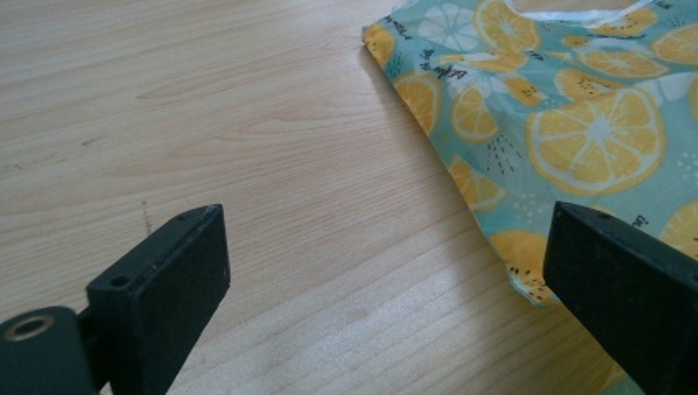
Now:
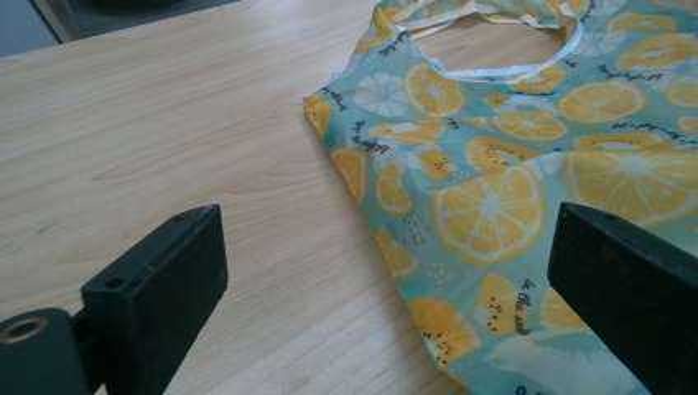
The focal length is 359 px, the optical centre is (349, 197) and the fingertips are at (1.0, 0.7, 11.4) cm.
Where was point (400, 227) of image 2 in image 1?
[483, 155]
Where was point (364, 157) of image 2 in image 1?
[436, 84]
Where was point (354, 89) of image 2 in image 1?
[420, 20]
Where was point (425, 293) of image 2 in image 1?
[512, 226]
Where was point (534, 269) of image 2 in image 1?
[650, 203]
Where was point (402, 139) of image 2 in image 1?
[481, 65]
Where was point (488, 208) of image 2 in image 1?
[596, 132]
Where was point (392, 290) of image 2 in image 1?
[465, 225]
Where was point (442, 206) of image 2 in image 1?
[538, 130]
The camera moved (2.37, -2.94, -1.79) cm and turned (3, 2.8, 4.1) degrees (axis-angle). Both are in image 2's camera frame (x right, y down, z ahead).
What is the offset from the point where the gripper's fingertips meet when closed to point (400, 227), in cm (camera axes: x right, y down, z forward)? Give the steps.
Match in image 1: (483, 155)
Lens distortion: small
Without the rotation = (483, 155) rotated by (-3, -2.8, -4.1) degrees = (460, 166)
Parallax in y = 166 - 227 = -61 px
Pixels from centre = 166 - 197 = -31 px
Depth = (focal length * move down - pixels from centre * move ahead) / parallax = (359 * (-2.94) - (-31) * (-1.79)) / (-61) = (-1055.46 - 55.49) / (-61) = -1110.95 / (-61) = 18.2 cm
Right of the camera = (x - centre x) * depth / focal length = (400 - 349) * 18.2 / 359 = 2.6 cm
Down from the camera = (y - centre y) * depth / focal length = (227 - 197) * 18.2 / 359 = 1.5 cm
Offset = (right, down, depth) - fingertips = (2.6, 1.5, 18.2) - (1.0, 0.7, 11.4) = (1.6, 0.8, 6.8) cm
Would closing now pinch that exact spot? no
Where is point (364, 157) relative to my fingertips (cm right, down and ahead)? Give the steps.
Match in image 1: (436, 84)
Lens distortion: small
Without the rotation = (436, 84) rotated by (-3, -2.8, -4.1) degrees = (409, 100)
Parallax in y = 100 - 157 = -57 px
Pixels from centre = 100 - 197 = -97 px
Depth = (focal length * move down - pixels from centre * move ahead) / parallax = (359 * (-2.94) - (-97) * (-1.79)) / (-57) = (-1055.46 - 173.63) / (-57) = -1229.09 / (-57) = 21.6 cm
Right of the camera = (x - centre x) * depth / focal length = (364 - 349) * 21.6 / 359 = 0.9 cm
Down from the camera = (y - centre y) * depth / focal length = (157 - 197) * 21.6 / 359 = -2.4 cm
Offset = (right, down, depth) - fingertips = (0.9, -2.4, 21.6) - (1.0, 0.7, 11.4) = (-0.1, -3.1, 10.2) cm
Would closing now pinch that exact spot? no
